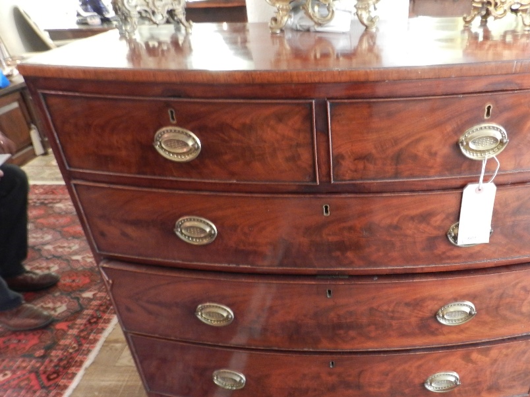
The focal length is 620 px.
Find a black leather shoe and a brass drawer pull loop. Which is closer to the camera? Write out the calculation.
Black leather shoe: at (31, 281), depth ≈ 230.9 cm
Brass drawer pull loop: at (483, 141), depth ≈ 113.1 cm
Comparison: 113.1 < 230.9
Closer: brass drawer pull loop
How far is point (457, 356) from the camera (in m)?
1.430
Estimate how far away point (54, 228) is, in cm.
276.6
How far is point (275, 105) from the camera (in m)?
1.096
